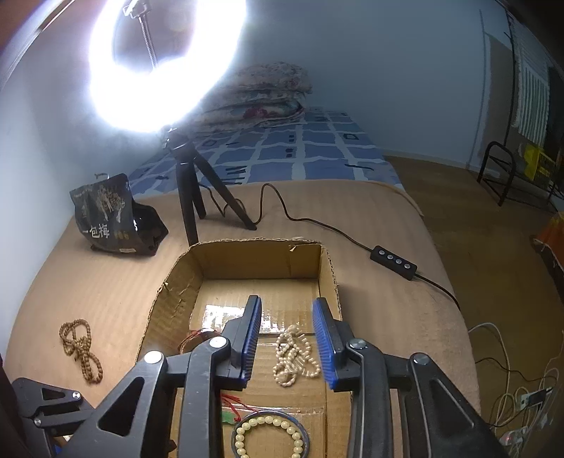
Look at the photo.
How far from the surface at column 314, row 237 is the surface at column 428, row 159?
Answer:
163.9 cm
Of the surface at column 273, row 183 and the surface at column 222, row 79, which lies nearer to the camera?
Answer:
The surface at column 273, row 183
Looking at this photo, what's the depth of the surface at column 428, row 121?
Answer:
114.1 cm
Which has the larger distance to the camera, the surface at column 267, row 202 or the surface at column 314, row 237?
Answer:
The surface at column 267, row 202
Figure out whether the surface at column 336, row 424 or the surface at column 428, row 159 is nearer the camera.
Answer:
The surface at column 336, row 424
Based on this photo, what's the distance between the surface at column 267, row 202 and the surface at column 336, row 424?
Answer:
37.8 cm
